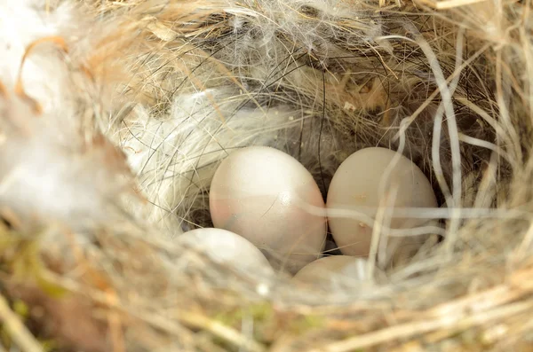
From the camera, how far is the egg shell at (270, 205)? 0.103 meters.
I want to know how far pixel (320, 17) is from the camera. 0.111 meters.
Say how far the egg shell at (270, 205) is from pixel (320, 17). 0.028 meters.
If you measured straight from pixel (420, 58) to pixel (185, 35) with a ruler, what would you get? 0.032 meters.
